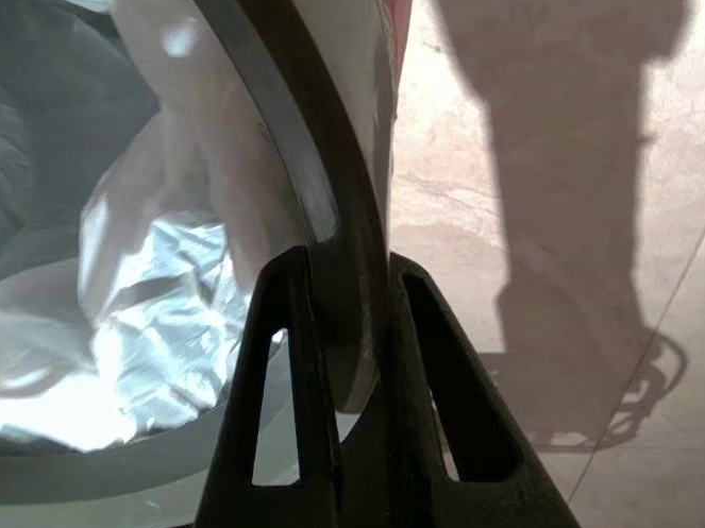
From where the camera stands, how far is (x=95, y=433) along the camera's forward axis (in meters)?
0.187

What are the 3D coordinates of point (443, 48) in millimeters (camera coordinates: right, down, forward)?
(50, -120, 394)

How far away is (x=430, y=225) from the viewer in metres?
0.499

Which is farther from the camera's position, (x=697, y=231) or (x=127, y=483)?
(x=697, y=231)

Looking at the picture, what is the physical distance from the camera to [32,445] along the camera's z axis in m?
0.193

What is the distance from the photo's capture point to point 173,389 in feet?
0.579

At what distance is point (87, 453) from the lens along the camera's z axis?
191 millimetres

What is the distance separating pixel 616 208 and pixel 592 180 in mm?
34

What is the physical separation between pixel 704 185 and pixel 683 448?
1.268 feet

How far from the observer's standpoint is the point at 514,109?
1.392 ft

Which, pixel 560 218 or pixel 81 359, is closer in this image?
pixel 81 359

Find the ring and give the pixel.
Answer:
(287, 104)

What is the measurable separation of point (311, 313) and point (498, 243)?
418mm

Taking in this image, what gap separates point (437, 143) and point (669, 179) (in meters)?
0.154

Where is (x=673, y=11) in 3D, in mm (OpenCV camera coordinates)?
(165, -131, 377)

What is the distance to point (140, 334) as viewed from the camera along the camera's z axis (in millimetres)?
168

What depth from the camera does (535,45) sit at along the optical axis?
1.286ft

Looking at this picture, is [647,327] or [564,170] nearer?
[564,170]
